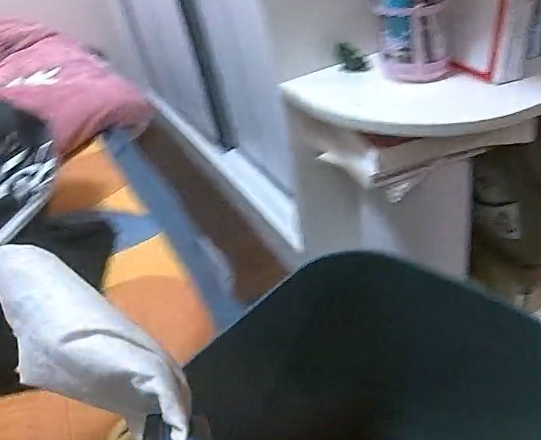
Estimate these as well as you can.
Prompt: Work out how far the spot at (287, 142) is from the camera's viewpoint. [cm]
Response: 87.7 centimetres

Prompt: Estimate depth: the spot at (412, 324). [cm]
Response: 44.9 centimetres

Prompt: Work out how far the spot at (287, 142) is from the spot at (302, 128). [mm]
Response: 34 millimetres

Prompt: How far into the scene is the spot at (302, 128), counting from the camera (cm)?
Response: 85.9 centimetres

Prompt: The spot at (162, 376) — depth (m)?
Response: 0.129 metres

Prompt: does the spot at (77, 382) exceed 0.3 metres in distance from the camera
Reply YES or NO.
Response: NO

